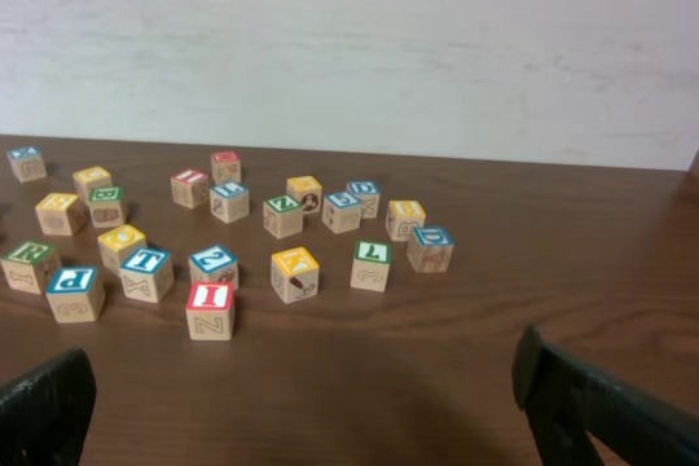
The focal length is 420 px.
How far is the yellow block at (295, 260) displaced sideways from the gripper fingers? Roughly is fine.
Answer:
Left 4 millimeters.
how much further does the gripper need to advance to be level with the yellow block at (295, 260)
Roughly is fine.
Answer:
Approx. 225 millimeters.
